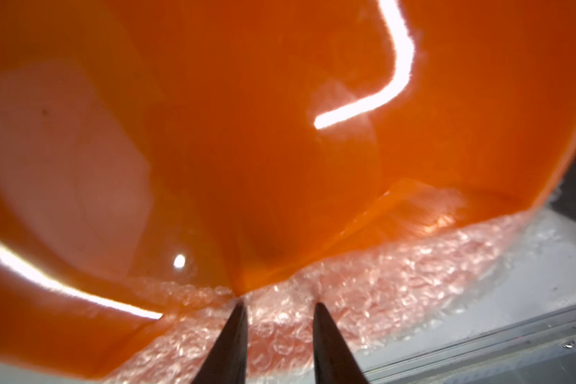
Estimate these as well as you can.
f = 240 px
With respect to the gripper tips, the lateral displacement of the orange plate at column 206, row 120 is 20 millimetres to the left.
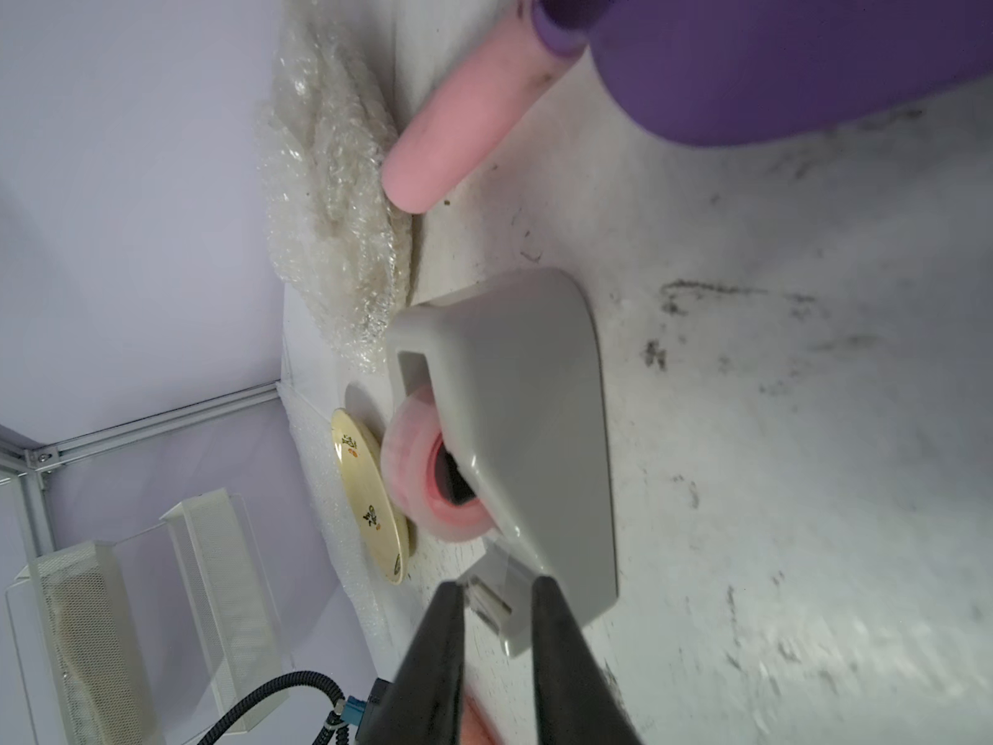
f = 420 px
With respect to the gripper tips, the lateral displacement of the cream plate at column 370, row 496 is 128 millimetres to the left.
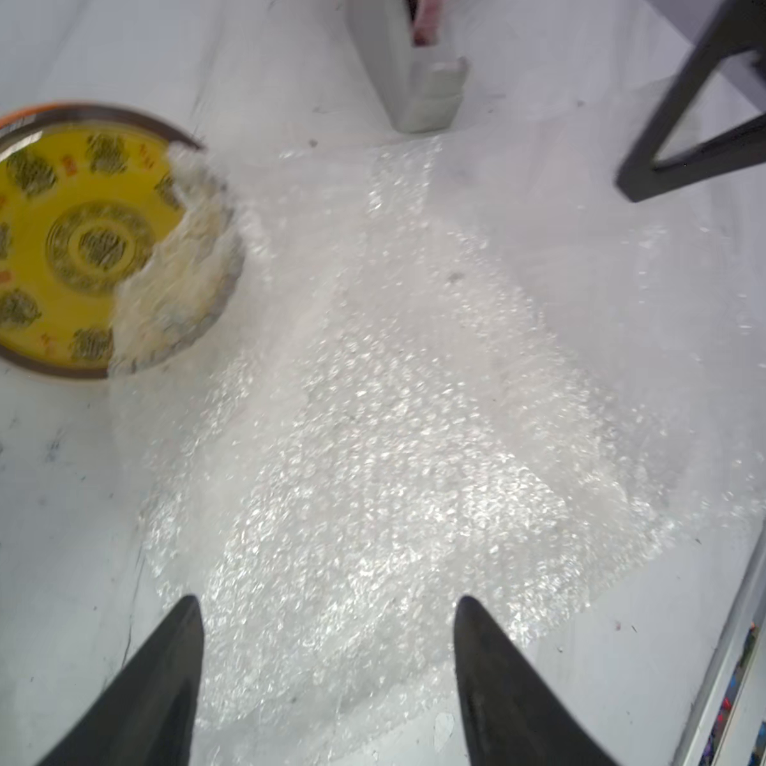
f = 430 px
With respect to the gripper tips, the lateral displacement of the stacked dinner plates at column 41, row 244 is 160 millimetres to the left.
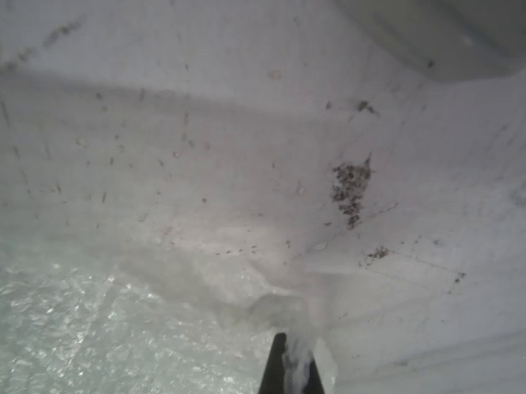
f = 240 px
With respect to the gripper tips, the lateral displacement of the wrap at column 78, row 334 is 111 millimetres to the left.
